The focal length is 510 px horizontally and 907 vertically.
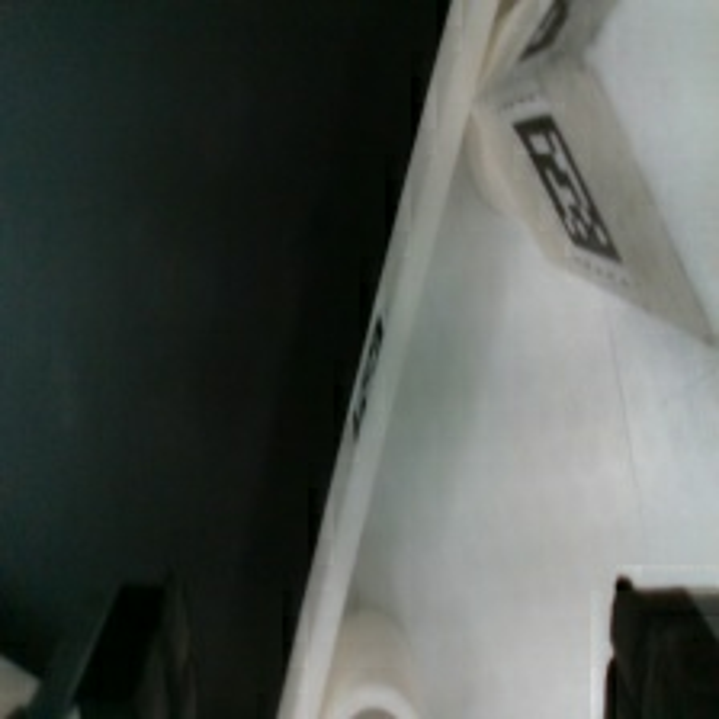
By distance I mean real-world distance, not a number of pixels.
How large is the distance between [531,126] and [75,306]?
0.451 feet

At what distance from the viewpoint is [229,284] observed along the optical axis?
159 millimetres

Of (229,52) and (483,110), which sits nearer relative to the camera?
(483,110)

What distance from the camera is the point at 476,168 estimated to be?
0.145 metres

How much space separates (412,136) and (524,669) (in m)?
0.108

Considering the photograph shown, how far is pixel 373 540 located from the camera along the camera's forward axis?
6.58 inches

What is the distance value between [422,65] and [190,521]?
0.111 metres

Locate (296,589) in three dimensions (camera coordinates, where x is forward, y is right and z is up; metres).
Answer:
(0.172, -0.023, -0.045)

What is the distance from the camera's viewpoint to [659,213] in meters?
0.070

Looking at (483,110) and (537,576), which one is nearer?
(483,110)

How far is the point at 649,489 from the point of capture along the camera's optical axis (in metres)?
0.169

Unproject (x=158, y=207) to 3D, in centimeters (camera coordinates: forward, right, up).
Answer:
(15.6, -6.3, 2.5)

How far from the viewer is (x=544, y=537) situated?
170 millimetres

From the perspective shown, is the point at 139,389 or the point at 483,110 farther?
the point at 139,389

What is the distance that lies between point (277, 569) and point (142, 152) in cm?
8.6

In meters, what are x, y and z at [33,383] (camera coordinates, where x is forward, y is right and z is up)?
(0.161, -0.105, -0.005)

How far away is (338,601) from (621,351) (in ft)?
0.328

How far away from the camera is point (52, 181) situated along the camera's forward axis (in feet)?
0.506

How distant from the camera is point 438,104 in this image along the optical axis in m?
0.139

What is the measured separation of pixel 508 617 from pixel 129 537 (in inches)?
5.01

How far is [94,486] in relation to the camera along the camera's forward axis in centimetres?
16.5
